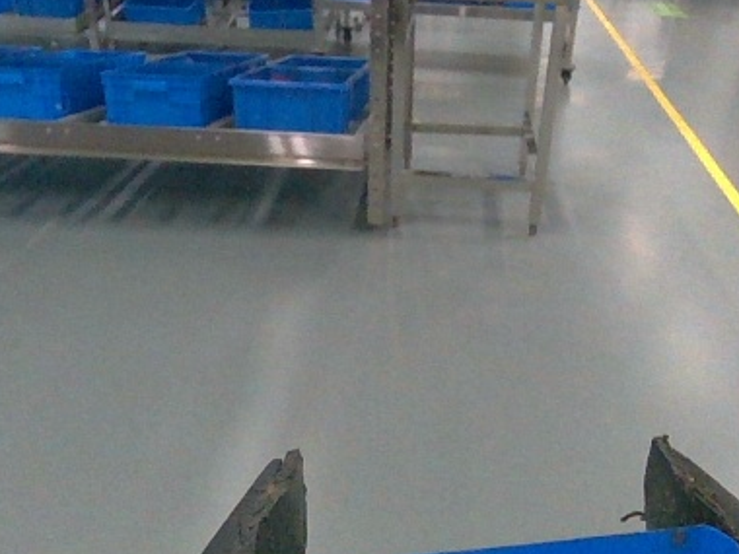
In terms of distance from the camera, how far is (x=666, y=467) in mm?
91

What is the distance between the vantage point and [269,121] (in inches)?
93.55

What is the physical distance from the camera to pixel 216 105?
2.513m

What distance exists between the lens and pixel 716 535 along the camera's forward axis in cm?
7.4

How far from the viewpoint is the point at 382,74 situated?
2.392 metres

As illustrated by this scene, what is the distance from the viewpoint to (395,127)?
2513 mm

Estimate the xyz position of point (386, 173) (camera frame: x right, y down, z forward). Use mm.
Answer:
(56, -330, 2564)

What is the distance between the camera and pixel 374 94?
7.938 feet

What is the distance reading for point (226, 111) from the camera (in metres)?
2.573

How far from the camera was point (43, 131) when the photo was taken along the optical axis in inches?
96.48

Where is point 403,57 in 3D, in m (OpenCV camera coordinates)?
(0.105, -0.663, 2.414)

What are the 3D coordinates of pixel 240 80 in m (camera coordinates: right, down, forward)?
(-0.373, -0.570, 2.343)
